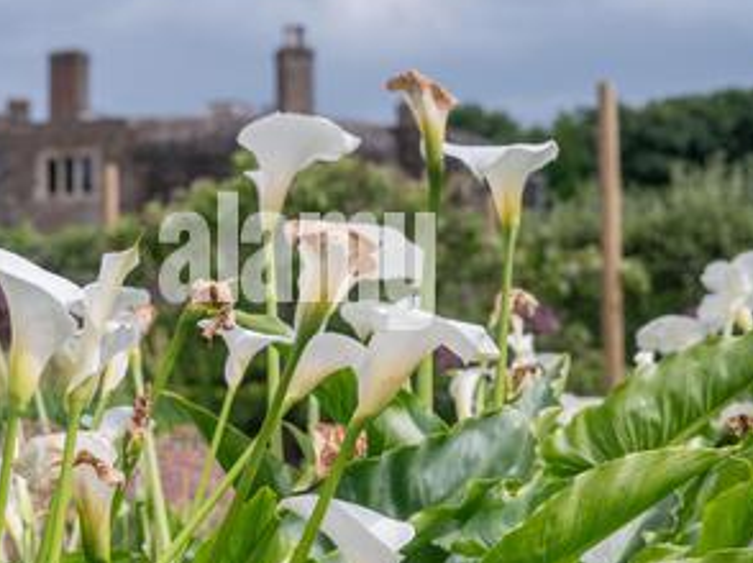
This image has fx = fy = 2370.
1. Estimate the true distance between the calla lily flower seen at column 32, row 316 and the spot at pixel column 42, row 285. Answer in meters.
0.05
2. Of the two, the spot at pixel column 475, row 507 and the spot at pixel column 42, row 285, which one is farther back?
spot at pixel column 475, row 507
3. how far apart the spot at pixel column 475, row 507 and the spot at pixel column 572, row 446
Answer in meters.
0.41
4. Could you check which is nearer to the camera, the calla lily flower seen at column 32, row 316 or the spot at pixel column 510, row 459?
calla lily flower seen at column 32, row 316
